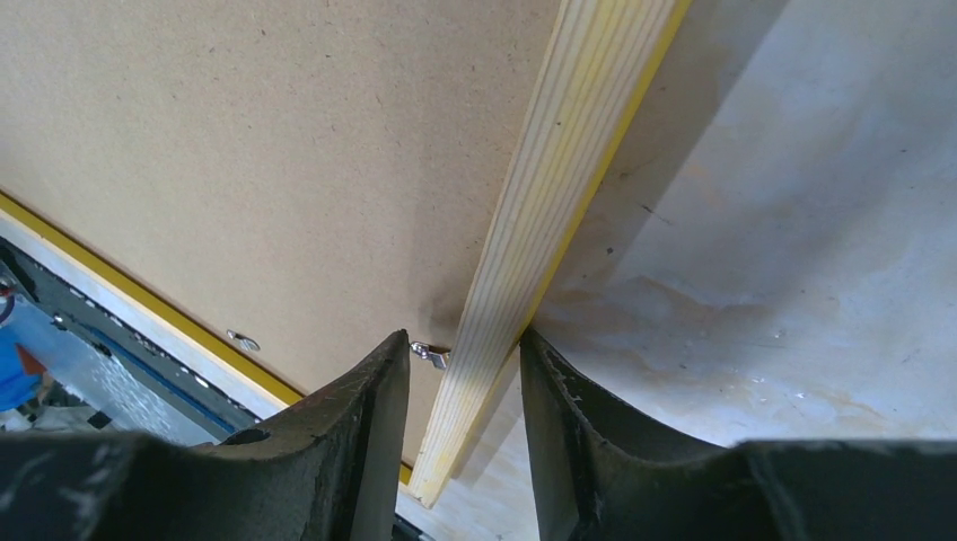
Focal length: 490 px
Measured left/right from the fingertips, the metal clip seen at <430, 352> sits 13 millimeters to the left.
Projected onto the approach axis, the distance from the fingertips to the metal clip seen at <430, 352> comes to 12 millimeters.
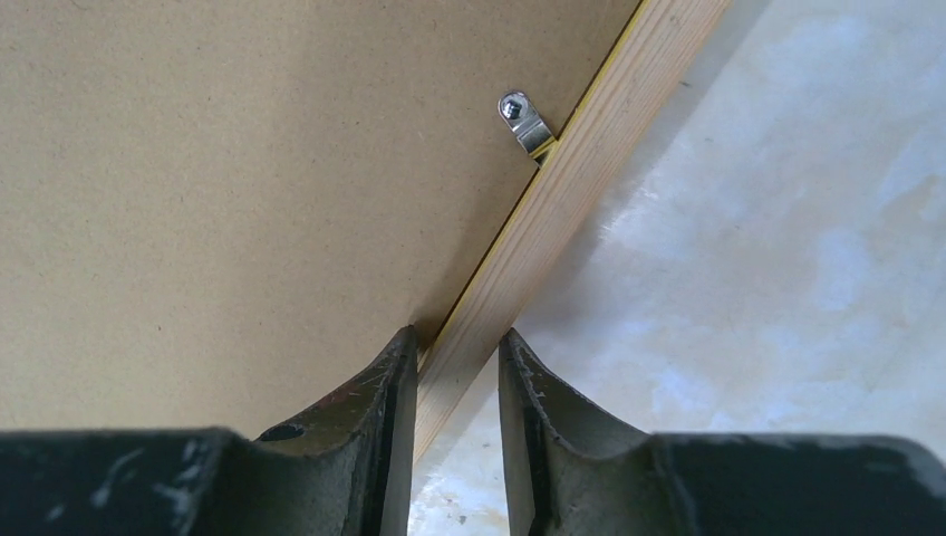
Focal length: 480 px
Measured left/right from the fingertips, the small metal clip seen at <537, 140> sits 20 millimeters to the right.
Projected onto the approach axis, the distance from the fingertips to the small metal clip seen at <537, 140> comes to 25 millimeters.
